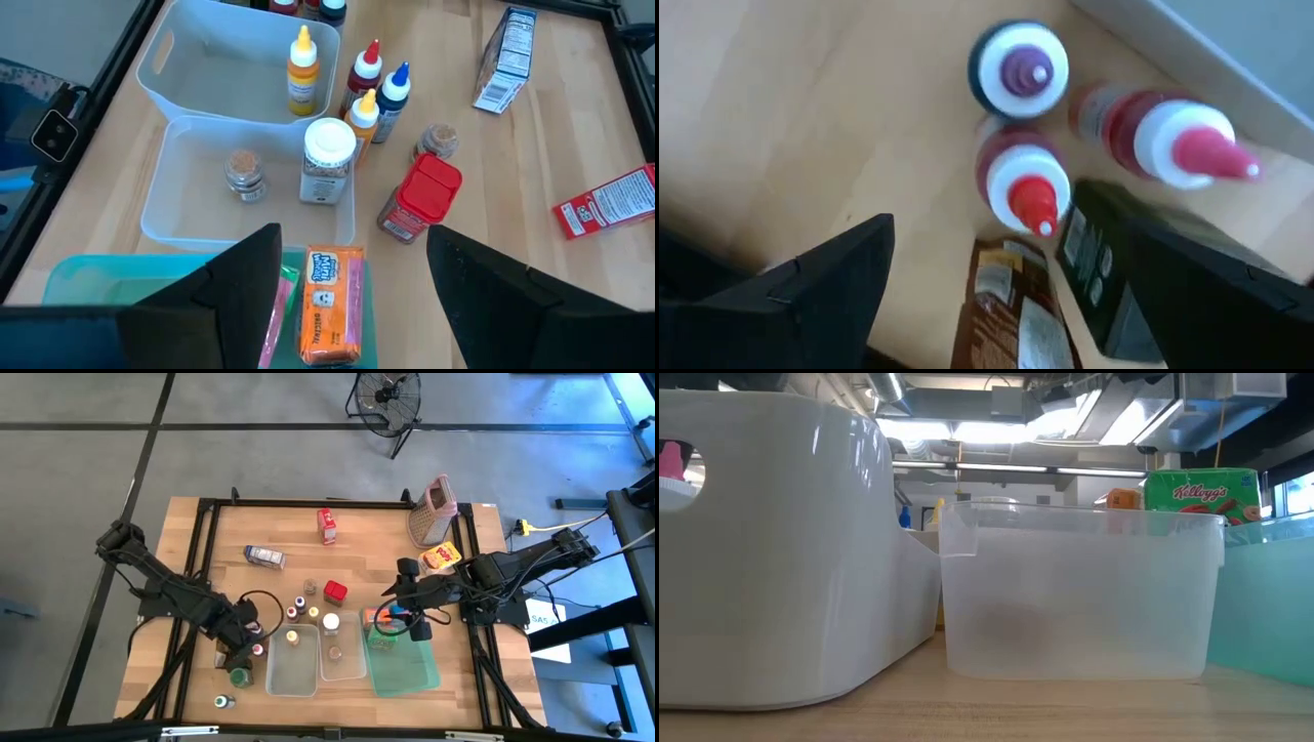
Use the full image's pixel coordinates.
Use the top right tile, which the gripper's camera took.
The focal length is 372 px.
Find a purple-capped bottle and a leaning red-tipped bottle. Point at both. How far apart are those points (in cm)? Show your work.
Purple-capped bottle: pixel (1021, 66), depth: about 11.0 cm
Leaning red-tipped bottle: pixel (1162, 141), depth: about 12.3 cm
Offset in the image plane: about 5.3 cm
Depth offset = 12.3 - 11.0 = 1.3 cm
Distance = sqrt(offset in the image plane^2 + depth offset^2) = sqrt(5.3^2 + 1.3^2) = 5.5 cm
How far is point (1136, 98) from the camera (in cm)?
14.7
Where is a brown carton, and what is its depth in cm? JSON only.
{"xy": [1004, 312], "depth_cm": 17.8}
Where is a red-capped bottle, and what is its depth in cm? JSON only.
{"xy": [1023, 190], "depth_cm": 11.8}
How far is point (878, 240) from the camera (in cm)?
9.2
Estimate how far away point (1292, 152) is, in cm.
19.2
